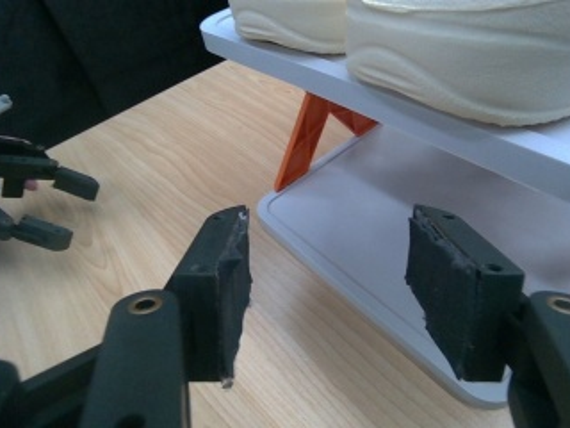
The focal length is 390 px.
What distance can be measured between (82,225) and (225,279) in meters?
0.38

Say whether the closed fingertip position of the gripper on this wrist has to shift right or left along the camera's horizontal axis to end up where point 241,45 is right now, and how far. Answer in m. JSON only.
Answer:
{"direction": "left", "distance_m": 0.037}

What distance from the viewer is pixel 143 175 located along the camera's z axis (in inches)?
17.25

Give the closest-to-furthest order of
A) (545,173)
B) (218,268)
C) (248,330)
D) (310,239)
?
(218,268) < (545,173) < (248,330) < (310,239)

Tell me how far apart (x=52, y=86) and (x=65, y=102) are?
5.4cm

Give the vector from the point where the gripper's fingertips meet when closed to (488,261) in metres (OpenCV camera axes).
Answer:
(0.027, 0.003, -0.039)

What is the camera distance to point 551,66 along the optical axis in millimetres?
126

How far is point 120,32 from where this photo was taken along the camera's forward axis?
113.7 cm

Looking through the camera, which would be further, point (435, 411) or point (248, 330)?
point (248, 330)

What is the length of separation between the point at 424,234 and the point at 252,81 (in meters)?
0.50

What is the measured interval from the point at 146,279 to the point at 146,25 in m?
1.09

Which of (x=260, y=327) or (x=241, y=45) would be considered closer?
(x=241, y=45)

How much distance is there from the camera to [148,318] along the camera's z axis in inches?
2.51

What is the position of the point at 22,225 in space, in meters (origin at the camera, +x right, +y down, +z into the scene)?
(-0.212, 0.009, 0.318)

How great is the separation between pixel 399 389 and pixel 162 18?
4.164 ft

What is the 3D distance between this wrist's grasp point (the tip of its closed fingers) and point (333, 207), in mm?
232

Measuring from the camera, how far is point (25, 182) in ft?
1.26

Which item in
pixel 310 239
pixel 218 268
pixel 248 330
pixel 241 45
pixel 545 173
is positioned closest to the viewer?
pixel 218 268

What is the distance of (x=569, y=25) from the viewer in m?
0.12

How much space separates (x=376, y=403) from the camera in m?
0.23

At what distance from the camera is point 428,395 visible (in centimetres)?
23.2

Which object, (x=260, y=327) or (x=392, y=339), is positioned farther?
(x=260, y=327)

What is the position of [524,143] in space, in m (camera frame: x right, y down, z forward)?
(0.085, -0.025, 0.135)

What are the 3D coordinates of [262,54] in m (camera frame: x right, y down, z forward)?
(-0.012, -0.086, 0.208)

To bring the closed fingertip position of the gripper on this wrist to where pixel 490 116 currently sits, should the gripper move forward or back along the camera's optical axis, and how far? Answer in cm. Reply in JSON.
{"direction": "forward", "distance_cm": 2.8}

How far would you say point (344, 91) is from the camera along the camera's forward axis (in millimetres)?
180
